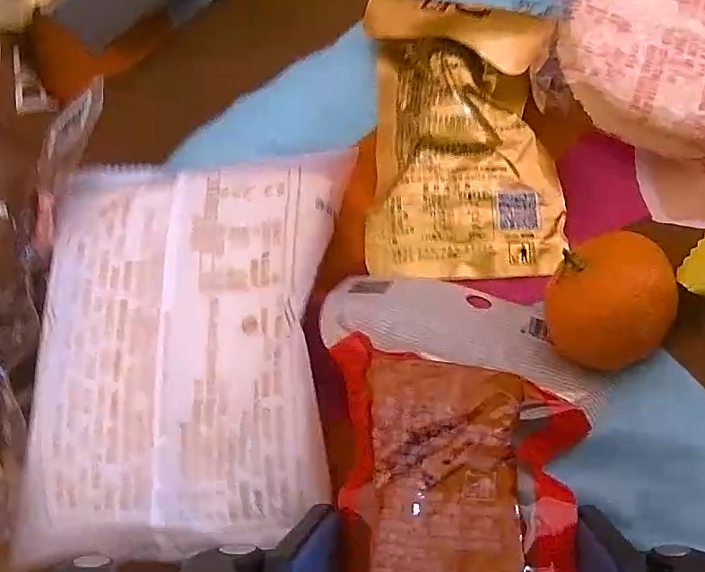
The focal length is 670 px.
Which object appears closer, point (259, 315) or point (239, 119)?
point (259, 315)

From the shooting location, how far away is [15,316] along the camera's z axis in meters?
0.184

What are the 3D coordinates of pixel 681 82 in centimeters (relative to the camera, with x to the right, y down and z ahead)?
(9.6, -6.4, 17.9)

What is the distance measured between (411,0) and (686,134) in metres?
0.102

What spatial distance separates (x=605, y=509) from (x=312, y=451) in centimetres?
7.5

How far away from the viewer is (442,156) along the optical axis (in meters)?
0.206

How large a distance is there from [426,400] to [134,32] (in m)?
0.227

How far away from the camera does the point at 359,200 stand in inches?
8.45

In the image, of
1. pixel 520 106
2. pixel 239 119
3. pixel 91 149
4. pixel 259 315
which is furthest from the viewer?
pixel 91 149

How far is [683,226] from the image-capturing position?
7.09 inches

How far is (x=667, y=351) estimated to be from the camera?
16.0 cm

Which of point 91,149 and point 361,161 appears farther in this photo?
point 91,149

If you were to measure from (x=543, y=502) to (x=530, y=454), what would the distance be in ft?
0.043

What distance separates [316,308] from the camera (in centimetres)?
19.9

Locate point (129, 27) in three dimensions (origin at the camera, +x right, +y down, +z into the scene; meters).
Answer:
(-0.096, -0.109, 0.257)

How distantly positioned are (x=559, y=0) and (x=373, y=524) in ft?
0.572

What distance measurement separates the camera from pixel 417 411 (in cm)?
14.7

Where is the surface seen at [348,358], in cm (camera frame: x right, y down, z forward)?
(-0.1, 1.8, 16.8)

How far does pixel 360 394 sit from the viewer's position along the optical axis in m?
0.155

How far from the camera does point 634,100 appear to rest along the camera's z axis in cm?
18.1

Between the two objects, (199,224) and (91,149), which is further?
(91,149)

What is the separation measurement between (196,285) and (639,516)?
0.431ft

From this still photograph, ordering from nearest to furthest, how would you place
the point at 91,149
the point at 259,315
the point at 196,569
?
1. the point at 196,569
2. the point at 259,315
3. the point at 91,149
